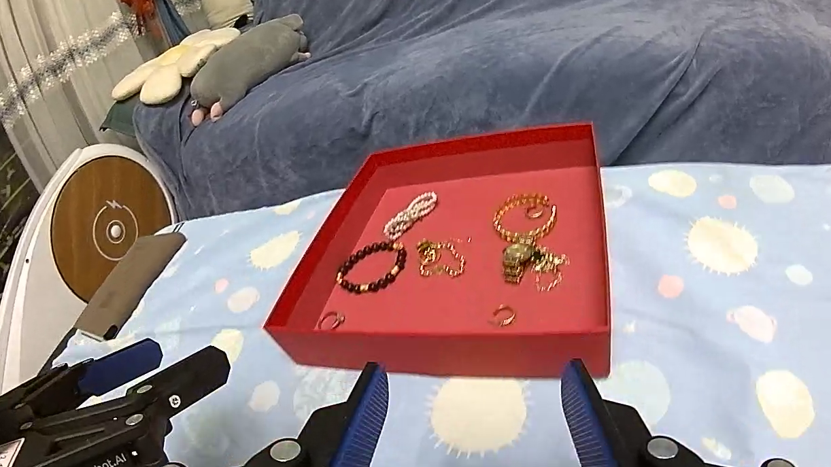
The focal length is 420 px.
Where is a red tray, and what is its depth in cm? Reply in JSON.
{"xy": [458, 334], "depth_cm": 23.1}
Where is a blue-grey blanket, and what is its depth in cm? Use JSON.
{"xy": [677, 9], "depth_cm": 75.4}
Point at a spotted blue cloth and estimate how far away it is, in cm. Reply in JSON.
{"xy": [825, 319], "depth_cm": 21.5}
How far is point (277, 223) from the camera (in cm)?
46.7
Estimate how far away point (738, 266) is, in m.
0.27
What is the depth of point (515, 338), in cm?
22.3
